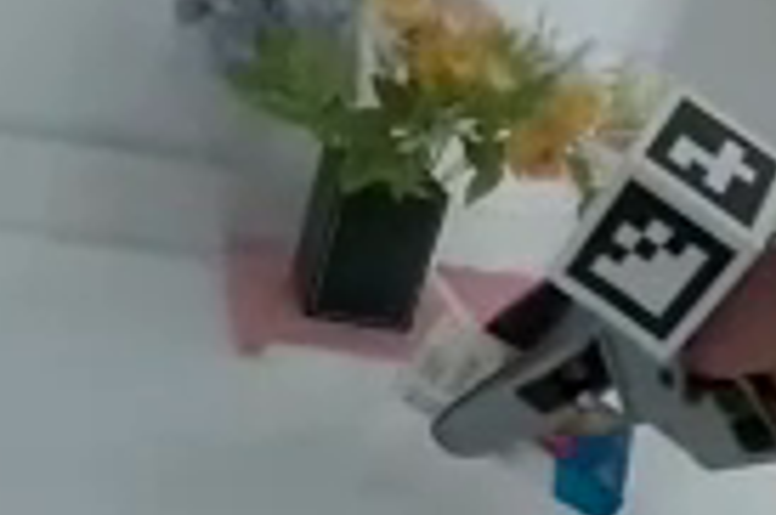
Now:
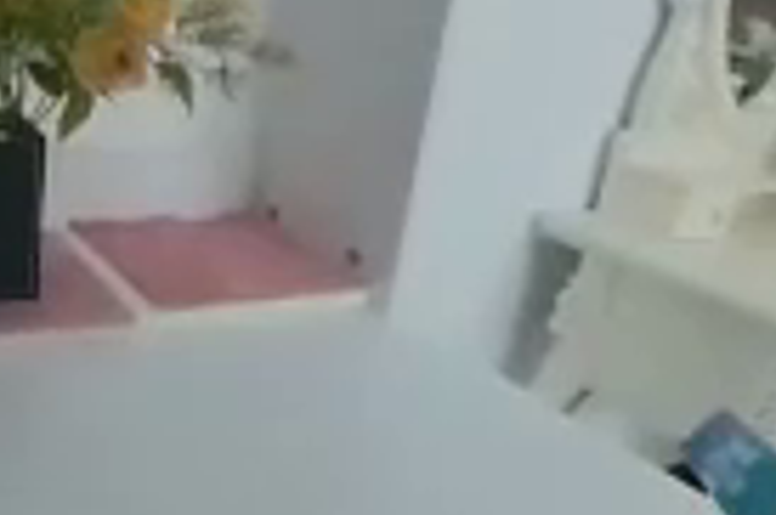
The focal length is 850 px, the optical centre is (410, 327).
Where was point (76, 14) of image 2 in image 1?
[511, 103]
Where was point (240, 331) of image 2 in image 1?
hidden
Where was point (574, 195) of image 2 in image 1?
out of view
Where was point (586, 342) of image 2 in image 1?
out of view
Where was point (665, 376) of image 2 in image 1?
out of view
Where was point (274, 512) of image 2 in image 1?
out of view
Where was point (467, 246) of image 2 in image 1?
out of view
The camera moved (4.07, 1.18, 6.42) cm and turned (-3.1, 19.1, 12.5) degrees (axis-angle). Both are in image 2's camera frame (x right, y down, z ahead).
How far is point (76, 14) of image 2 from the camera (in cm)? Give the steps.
Same point in image 1: (511, 103)
Lens distortion: too large to triangulate
Depth ≈ 40.6 cm
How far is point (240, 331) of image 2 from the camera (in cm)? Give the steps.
Same point in image 1: hidden, so can't triangulate
Depth ≈ 64.0 cm
